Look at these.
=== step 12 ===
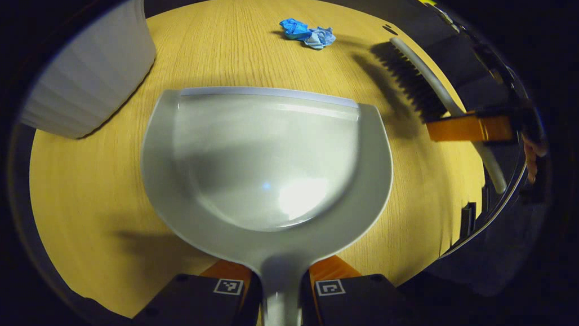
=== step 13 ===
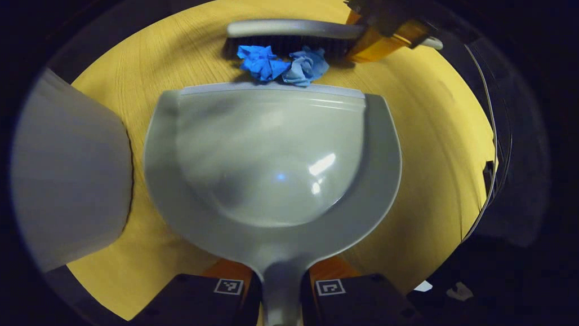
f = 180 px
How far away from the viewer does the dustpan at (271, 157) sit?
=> Approximately 13.8 centimeters.
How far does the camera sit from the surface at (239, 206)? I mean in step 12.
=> Approximately 13.5 centimeters.
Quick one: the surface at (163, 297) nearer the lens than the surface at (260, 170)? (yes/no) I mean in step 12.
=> Yes.
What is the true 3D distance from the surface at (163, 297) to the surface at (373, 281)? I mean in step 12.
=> Approximately 10.1 centimeters.
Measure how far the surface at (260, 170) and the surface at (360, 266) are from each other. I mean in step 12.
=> Approximately 16.2 centimeters.
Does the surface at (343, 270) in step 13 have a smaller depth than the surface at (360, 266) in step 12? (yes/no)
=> Yes.
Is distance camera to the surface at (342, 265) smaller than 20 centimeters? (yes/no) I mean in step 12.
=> Yes.
